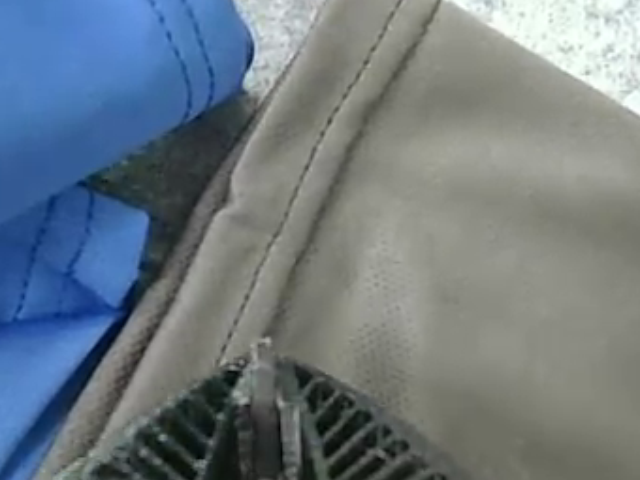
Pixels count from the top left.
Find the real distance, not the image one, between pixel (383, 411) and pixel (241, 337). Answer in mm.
about 40 mm
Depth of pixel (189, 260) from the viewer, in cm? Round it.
about 15 cm
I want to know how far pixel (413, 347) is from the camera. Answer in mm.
about 150 mm
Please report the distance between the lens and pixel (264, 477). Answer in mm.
about 121 mm
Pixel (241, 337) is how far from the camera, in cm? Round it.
about 14 cm
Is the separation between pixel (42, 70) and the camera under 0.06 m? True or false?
false
